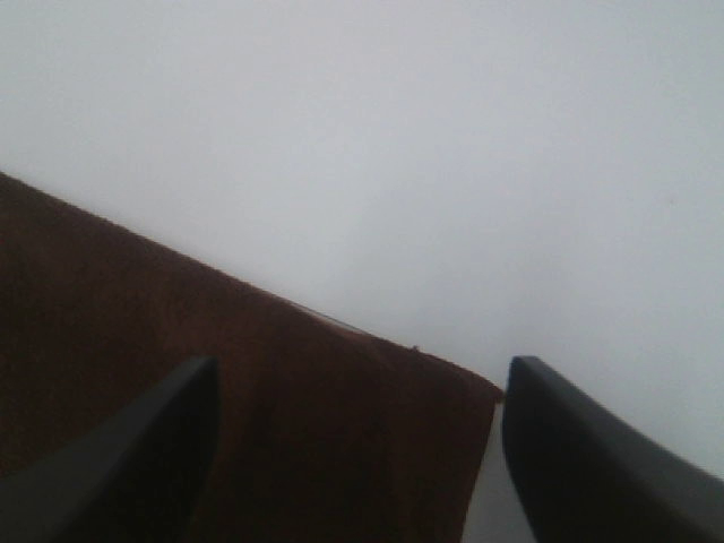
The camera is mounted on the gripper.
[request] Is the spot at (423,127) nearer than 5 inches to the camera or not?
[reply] no
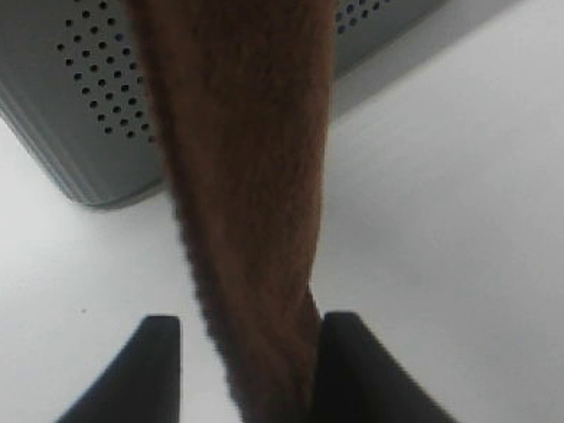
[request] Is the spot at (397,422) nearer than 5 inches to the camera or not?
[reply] yes
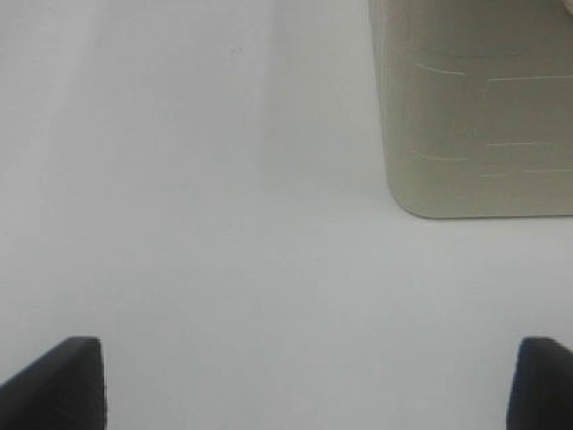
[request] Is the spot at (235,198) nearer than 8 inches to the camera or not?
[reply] no
